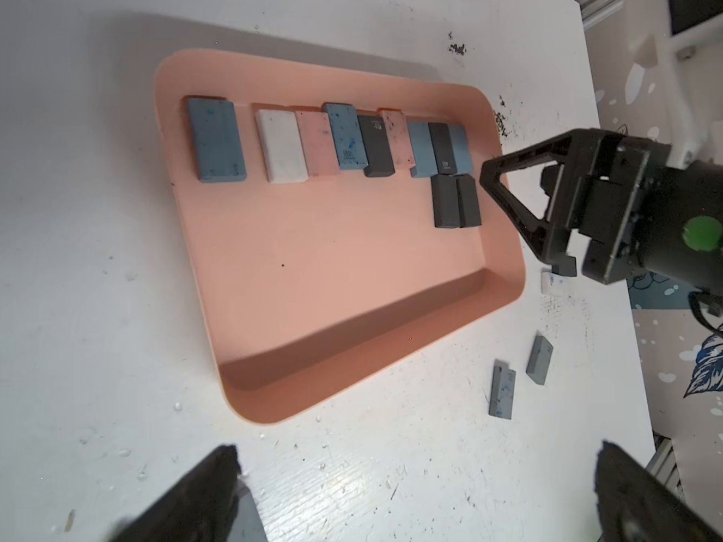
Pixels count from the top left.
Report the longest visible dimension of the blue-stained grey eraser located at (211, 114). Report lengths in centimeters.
4.6 centimeters
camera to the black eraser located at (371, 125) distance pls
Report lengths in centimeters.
28.8 centimeters
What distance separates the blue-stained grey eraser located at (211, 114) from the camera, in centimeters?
21.5 centimeters
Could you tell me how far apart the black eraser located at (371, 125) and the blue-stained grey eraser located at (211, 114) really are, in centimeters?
11.3 centimeters
